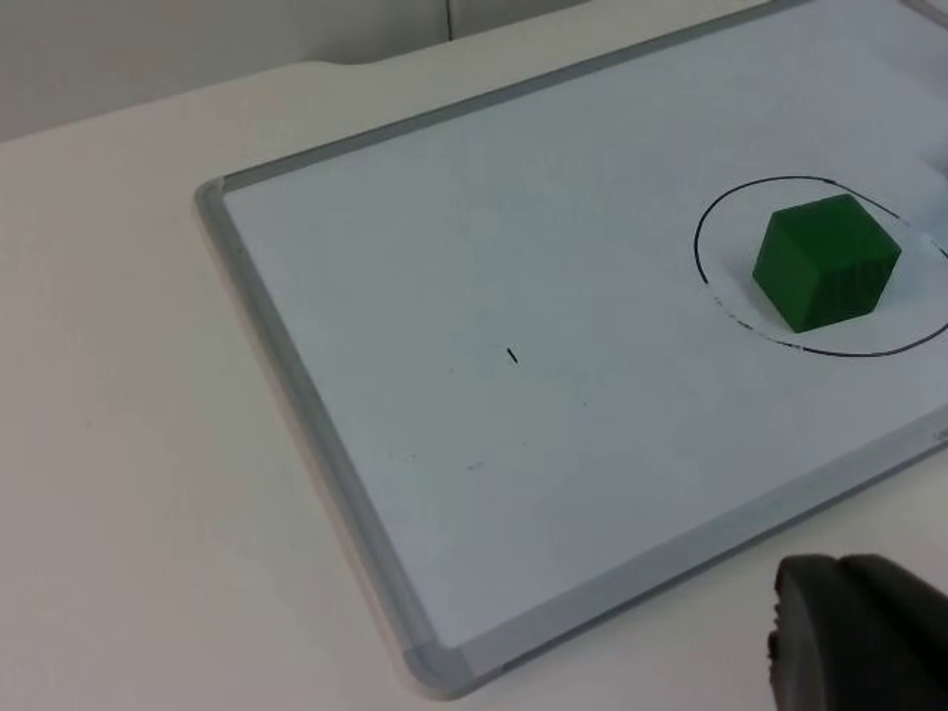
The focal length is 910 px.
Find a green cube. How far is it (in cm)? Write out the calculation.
Pixel: (827, 258)
Opposite edges: (810, 203), (842, 321)
Size in pixels = √((842 − 810)² + (321 − 203)²) = 122 px
Actual size ≈ 6.7 cm
Distance from the camera = focal length × actual size / size in pixels = 910 × 6.7 / 122 = 50.0 cm
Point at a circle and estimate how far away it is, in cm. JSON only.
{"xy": [910, 317], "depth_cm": 51.4}
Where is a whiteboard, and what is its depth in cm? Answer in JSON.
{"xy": [557, 400], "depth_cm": 48.6}
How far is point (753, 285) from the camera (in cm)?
53.7
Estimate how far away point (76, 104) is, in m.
0.676
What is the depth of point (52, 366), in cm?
51.9
